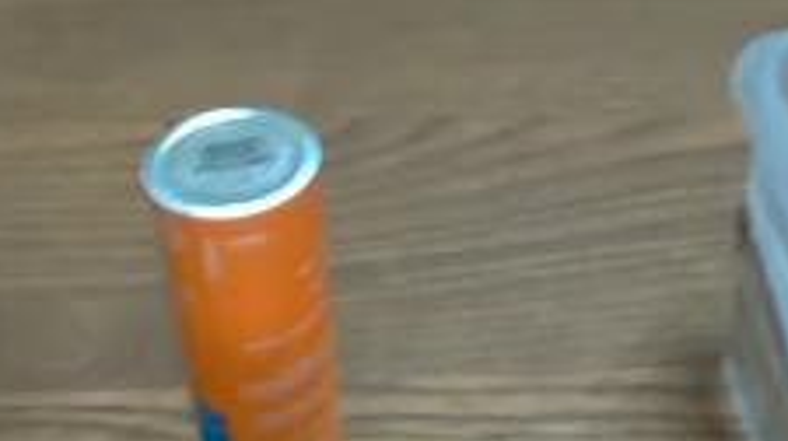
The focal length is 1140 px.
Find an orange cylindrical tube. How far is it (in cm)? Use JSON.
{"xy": [232, 169], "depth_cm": 17.9}
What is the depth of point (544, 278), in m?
0.351
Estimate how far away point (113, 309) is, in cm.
33.6
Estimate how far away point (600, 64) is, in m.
0.442
